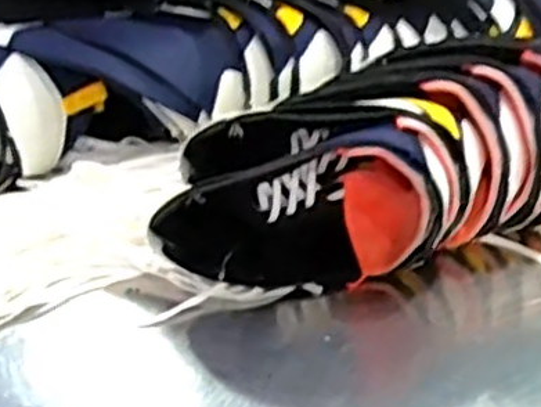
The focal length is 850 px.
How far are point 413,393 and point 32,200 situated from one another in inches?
14.71

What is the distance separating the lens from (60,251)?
2.386ft

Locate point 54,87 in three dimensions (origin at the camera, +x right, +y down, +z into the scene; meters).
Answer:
(-0.182, -0.096, 0.780)

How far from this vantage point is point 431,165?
0.606 metres

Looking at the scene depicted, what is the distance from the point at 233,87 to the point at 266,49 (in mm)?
44

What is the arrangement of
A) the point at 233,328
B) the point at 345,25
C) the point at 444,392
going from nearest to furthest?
the point at 444,392 → the point at 233,328 → the point at 345,25

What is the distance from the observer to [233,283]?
68.8 centimetres

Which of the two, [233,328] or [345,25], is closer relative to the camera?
[233,328]

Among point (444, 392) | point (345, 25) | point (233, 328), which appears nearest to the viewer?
point (444, 392)

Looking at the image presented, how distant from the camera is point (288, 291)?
0.696 meters

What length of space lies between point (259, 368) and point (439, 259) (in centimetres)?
19.0

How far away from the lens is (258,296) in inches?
27.27

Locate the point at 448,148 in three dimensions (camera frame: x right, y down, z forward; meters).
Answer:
(0.129, -0.040, 0.612)

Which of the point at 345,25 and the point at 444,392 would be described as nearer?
the point at 444,392

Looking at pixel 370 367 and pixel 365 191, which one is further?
pixel 365 191

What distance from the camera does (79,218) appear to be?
743mm

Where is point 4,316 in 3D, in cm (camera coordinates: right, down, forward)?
(-20.8, 9.1, 70.0)

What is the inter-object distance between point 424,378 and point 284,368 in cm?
10.5

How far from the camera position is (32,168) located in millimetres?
807

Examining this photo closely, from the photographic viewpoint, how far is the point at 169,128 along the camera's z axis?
0.771 metres

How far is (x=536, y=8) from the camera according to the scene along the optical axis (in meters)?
0.746

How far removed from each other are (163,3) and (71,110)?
0.135 metres

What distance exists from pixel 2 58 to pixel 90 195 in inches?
5.26
